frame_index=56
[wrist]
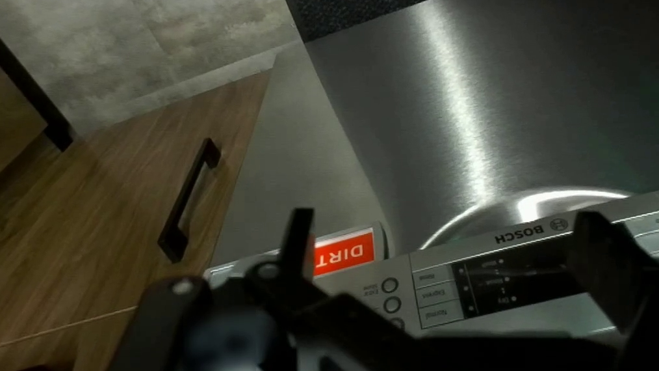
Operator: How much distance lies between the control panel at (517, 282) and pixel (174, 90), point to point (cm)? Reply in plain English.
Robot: About 95cm, straight-line.
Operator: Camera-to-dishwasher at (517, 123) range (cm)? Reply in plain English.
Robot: 48cm from the camera.
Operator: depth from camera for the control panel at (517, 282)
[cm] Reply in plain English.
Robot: 32cm.
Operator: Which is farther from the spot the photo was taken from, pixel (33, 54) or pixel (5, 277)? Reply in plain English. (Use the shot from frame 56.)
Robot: That's pixel (33, 54).
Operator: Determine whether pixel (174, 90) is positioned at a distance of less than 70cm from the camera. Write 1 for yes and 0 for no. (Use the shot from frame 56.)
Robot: 0
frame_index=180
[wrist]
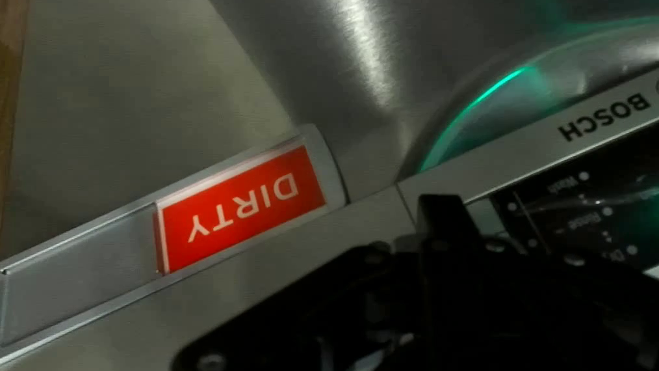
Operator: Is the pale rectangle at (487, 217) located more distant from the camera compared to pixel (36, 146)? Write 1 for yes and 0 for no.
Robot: 0
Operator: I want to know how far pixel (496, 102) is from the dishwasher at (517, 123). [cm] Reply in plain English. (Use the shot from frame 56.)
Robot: It comes to 5cm.
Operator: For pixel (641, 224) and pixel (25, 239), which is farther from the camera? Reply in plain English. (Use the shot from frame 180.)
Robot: Pixel (25, 239), by depth.
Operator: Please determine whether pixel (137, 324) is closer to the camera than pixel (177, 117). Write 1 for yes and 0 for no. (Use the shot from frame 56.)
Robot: 1
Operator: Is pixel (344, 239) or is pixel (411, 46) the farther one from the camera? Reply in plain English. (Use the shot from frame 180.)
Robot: Pixel (411, 46) is the more distant one.
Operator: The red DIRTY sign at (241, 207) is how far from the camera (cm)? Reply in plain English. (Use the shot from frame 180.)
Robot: It's roughly 22cm from the lens.
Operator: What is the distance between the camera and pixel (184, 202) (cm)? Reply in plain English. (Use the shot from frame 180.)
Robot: About 23cm from the camera.
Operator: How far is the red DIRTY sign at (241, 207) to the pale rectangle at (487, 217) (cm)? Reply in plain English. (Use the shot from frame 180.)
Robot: My estimate is 11cm.
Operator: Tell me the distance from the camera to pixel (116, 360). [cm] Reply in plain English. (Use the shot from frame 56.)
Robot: 9cm, roughly.
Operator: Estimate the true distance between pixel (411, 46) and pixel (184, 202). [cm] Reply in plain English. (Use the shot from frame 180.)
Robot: About 14cm.
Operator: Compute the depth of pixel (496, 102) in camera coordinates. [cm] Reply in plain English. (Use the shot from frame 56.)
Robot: 52cm, roughly.
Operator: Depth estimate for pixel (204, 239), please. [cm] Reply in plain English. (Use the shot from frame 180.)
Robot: Pixel (204, 239) sits about 22cm away.
